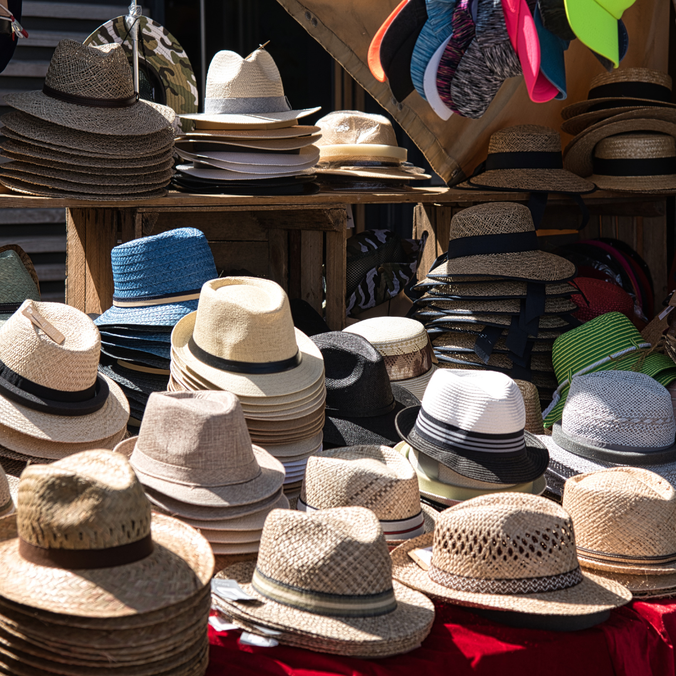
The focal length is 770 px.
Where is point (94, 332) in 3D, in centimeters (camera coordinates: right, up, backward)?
(-74, 2, -234)

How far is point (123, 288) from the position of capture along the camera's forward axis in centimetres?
277

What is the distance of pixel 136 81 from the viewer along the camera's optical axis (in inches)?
143

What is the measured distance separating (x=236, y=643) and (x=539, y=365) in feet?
7.38

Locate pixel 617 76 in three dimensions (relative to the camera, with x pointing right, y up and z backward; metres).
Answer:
(1.50, 1.40, -4.15)

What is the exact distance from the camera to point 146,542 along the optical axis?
146 cm

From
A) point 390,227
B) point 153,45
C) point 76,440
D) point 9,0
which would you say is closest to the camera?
point 76,440

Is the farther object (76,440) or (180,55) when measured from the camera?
(180,55)

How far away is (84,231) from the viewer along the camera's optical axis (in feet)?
10.4

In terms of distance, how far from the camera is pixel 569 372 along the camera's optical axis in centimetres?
330

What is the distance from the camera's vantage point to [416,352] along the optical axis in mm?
3244

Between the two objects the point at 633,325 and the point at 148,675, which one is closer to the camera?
the point at 148,675

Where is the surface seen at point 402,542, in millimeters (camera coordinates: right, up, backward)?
(170, -544, -2055)

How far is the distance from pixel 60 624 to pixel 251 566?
0.64 metres

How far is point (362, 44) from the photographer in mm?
3787

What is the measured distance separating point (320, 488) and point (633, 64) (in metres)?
3.65

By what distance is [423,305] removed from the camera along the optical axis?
3.80 metres

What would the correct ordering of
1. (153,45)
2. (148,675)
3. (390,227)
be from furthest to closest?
(390,227) → (153,45) → (148,675)

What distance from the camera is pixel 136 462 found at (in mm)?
1931

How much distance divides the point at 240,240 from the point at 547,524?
2.60 meters

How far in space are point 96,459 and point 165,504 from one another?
18.4 inches

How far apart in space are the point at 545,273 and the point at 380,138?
1.14 meters

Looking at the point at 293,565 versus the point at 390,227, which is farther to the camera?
the point at 390,227
